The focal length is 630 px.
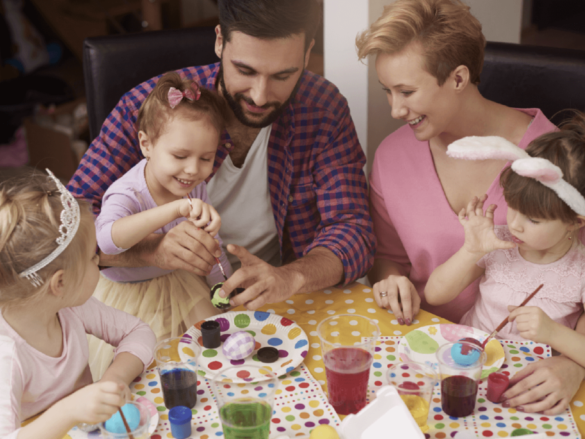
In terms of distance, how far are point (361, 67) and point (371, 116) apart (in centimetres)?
17

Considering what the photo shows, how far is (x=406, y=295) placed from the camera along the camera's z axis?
4.74ft

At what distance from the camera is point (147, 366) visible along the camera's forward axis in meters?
1.28

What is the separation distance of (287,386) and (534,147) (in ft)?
2.48

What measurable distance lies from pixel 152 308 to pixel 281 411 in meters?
0.74

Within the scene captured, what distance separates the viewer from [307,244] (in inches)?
78.3

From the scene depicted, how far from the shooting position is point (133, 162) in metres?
1.89

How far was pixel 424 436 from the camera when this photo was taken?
1.11 meters

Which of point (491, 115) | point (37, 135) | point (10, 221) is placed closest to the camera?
point (10, 221)

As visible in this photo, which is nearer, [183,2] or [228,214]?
[228,214]

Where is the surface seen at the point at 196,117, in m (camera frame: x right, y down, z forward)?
(-0.25, -0.26, 1.64)

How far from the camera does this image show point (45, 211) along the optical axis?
1161 mm

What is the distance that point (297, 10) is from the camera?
1.64 m

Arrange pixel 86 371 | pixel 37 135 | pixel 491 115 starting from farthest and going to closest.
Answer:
pixel 37 135
pixel 491 115
pixel 86 371

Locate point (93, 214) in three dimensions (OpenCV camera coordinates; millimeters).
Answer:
(-573, -14, 1821)

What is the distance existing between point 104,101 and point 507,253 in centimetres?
131

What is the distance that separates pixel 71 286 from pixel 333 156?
909mm

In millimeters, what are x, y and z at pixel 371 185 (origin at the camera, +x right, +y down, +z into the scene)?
(236, -101, 1914)

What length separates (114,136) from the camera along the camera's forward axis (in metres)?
1.85

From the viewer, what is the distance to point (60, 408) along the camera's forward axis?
1.03 metres

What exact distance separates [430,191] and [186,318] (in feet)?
2.52

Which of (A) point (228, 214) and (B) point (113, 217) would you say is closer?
(B) point (113, 217)
